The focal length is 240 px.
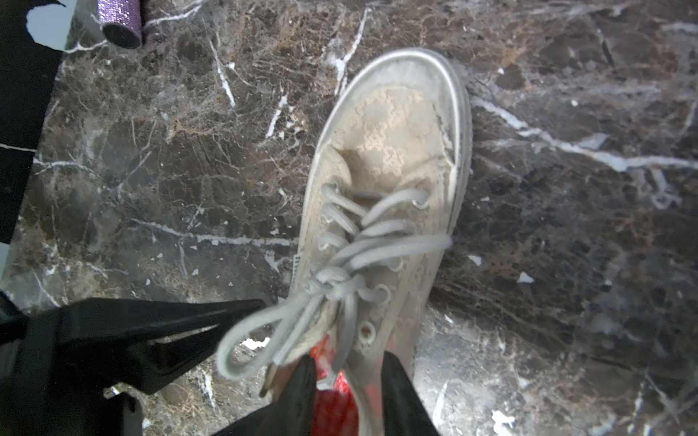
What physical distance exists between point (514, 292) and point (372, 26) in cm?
21.0

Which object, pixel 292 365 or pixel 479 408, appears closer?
pixel 292 365

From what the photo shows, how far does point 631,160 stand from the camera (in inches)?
5.36

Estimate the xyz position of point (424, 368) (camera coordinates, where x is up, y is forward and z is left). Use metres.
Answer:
(-0.090, 0.163, -0.052)

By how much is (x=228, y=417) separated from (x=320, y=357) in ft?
0.57

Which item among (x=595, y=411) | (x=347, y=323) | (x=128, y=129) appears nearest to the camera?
(x=347, y=323)

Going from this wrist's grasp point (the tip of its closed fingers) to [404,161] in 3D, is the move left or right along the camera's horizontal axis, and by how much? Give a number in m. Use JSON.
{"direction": "right", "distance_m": 0.034}

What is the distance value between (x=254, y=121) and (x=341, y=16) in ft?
0.38

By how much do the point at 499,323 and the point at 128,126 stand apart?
0.42 m

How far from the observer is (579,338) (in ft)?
0.45

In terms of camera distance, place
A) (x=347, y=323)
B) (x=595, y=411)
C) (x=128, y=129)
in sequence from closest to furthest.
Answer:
1. (x=347, y=323)
2. (x=595, y=411)
3. (x=128, y=129)

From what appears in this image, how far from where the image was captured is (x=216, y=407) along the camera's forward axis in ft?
0.71

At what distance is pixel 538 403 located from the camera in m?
0.14

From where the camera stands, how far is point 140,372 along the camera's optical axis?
123 millimetres

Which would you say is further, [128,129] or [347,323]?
[128,129]

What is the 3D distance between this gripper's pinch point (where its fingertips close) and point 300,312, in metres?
0.03

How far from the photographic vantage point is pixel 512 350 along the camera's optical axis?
14.7 centimetres

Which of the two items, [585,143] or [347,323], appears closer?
[347,323]

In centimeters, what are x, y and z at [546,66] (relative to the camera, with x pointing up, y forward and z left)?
(9.3, 15.4, -12.7)

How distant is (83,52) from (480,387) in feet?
1.96

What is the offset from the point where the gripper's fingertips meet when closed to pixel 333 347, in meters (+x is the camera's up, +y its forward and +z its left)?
(0.002, 0.009, 0.006)

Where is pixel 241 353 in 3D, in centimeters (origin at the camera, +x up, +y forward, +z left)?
(-10.4, 21.1, 9.0)

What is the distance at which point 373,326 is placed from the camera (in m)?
0.11

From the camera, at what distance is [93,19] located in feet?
1.14

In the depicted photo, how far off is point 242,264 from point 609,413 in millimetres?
259

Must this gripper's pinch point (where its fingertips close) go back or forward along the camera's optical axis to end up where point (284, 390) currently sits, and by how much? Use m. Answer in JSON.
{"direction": "back", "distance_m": 0.022}

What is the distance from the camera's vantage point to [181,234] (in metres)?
0.25
